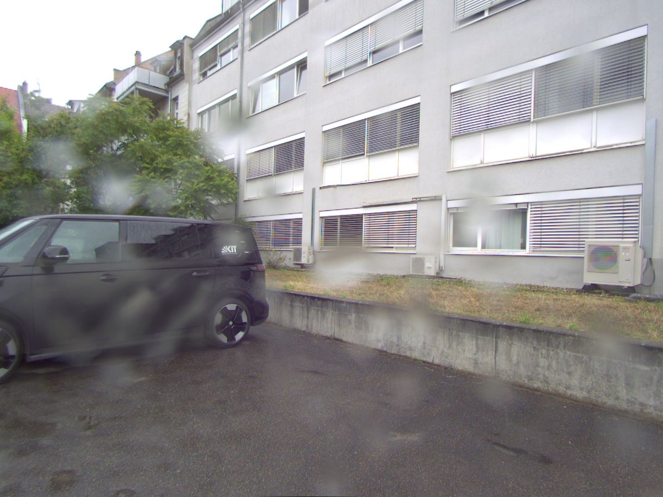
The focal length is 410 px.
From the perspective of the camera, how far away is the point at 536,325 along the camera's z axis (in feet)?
15.2

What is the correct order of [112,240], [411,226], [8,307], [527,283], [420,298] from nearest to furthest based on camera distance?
[8,307] → [112,240] → [420,298] → [527,283] → [411,226]

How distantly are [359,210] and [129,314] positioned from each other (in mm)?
9722

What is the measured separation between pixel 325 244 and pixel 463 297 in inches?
344

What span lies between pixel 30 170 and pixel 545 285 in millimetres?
17424

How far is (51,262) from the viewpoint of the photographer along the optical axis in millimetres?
4525

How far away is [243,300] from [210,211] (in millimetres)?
15699

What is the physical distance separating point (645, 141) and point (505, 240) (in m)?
3.43

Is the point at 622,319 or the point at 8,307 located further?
the point at 622,319

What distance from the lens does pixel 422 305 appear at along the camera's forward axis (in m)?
5.98

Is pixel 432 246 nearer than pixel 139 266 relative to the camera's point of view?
No

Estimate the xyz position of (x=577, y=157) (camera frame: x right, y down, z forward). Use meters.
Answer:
(5.35, -1.91, 9.21)

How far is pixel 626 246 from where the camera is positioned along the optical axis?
8.24 meters

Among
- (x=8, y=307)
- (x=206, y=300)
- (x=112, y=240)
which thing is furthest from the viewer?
(x=206, y=300)

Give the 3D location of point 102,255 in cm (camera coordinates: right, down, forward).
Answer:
(-286, 9, 494)

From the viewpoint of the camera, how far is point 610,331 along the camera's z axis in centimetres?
437

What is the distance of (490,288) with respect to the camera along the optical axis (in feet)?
26.3

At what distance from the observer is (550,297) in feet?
23.4

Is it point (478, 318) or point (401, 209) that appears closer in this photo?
point (478, 318)

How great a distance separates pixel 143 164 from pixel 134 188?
173cm

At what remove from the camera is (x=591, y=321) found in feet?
15.3

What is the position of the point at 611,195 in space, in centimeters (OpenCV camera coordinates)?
(587, -108, 889)

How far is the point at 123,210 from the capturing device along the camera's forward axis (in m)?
16.9
